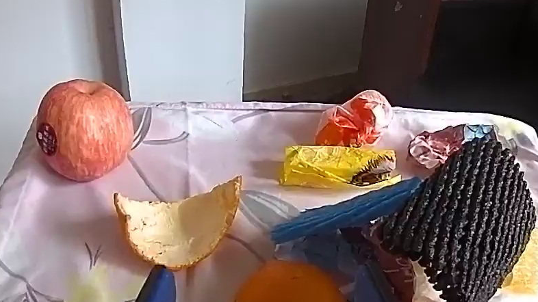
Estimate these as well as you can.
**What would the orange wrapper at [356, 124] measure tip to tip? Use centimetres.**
6.0 cm

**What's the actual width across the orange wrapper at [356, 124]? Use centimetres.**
4.1 cm

